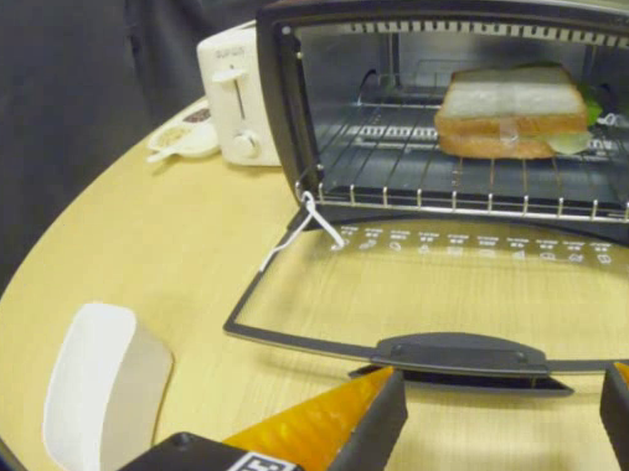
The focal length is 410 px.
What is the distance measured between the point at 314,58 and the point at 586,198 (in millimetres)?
212

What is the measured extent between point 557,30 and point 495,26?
0.031 meters

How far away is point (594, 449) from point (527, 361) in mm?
68

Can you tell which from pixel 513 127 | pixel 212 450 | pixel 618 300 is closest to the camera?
pixel 212 450

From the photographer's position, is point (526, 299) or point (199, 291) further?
point (199, 291)

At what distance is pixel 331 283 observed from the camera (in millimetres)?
275

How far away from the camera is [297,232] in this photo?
0.939 feet

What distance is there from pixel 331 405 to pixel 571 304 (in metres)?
0.173

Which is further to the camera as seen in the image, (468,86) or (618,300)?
(468,86)

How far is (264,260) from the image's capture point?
0.925 feet

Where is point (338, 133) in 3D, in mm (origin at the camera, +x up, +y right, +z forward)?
(89, 14, 310)

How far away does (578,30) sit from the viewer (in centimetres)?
14.0

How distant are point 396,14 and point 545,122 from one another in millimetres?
137

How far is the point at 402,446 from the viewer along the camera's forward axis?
171mm

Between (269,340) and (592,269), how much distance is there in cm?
21.0

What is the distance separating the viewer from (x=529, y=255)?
0.248 meters

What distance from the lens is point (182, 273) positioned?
0.320m

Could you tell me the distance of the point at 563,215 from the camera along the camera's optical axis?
0.227 meters

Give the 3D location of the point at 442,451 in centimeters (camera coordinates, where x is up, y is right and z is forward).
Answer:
(-11.8, 4.8, 16.3)

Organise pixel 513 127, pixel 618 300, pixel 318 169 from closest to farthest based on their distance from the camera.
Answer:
pixel 618 300 → pixel 513 127 → pixel 318 169

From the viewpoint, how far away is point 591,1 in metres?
0.132

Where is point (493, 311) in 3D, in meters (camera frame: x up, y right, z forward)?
(-0.054, 0.104, 0.222)

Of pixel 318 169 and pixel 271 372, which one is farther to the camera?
pixel 318 169
